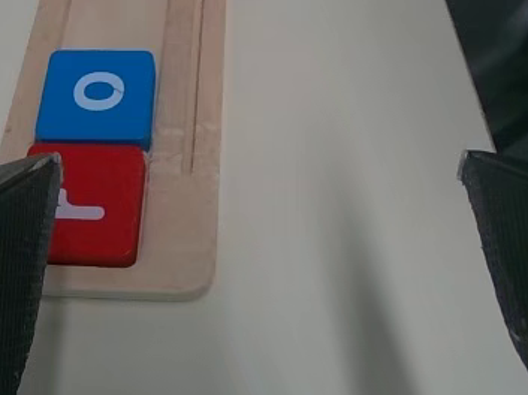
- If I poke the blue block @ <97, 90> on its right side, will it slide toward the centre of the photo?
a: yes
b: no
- b
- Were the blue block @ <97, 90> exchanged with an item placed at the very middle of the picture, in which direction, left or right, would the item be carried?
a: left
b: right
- a
